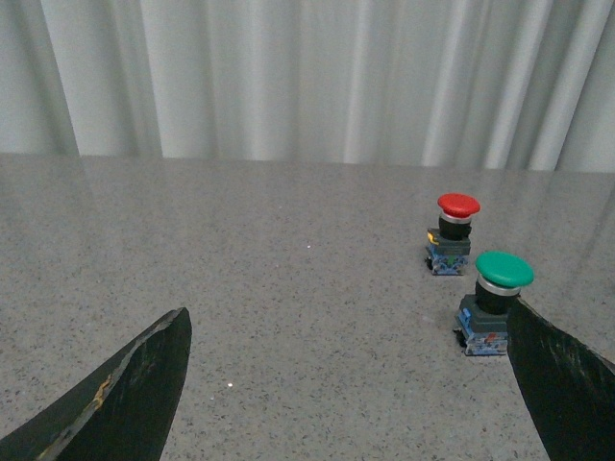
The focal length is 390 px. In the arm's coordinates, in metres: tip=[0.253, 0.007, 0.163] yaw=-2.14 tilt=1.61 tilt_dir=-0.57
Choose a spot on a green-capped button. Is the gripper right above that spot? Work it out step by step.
Green-capped button: pixel (495, 301)
Going straight down, the gripper lands: below the picture
Offset right in the picture ~ 0.127 m
Offset up in the picture ~ 0.135 m
Picture right, in the arm's axes = (cos(yaw), sin(yaw)) = (cos(-2.14), sin(-2.14)) = (-0.539, -0.842)
Picture up, in the arm's axes = (-sin(yaw), cos(yaw)) = (0.842, -0.539)
Move = offset right * picture right + offset up * picture up = 0.127 * (-0.539, -0.842) + 0.135 * (0.842, -0.539) = (0.045, -0.180) m
New position = tip + move = (0.253, 0.007) + (0.045, -0.180) = (0.298, -0.173) m
Length of the move = sqrt(0.045**2 + (-0.180)**2) = 0.186 m
Lined up (within 0.02 m)? 0.186 >= 0.02, so no
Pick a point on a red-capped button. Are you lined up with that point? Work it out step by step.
Red-capped button: pixel (452, 233)
Going straight down, the gripper lands: below the picture
Offset right in the picture ~ 0.134 m
Offset up in the picture ~ 0.244 m
Picture right, in the arm's axes = (cos(yaw), sin(yaw)) = (cos(-2.14), sin(-2.14)) = (-0.539, -0.842)
Picture up, in the arm's axes = (-sin(yaw), cos(yaw)) = (0.842, -0.539)
Move = offset right * picture right + offset up * picture up = 0.134 * (-0.539, -0.842) + 0.244 * (0.842, -0.539) = (0.133, -0.244) m
New position = tip + move = (0.253, 0.007) + (0.133, -0.244) = (0.386, -0.237) m
Length of the move = sqrt(0.133**2 + (-0.244)**2) = 0.278 m
Lined up (within 0.02 m)? 0.278 >= 0.02, so no
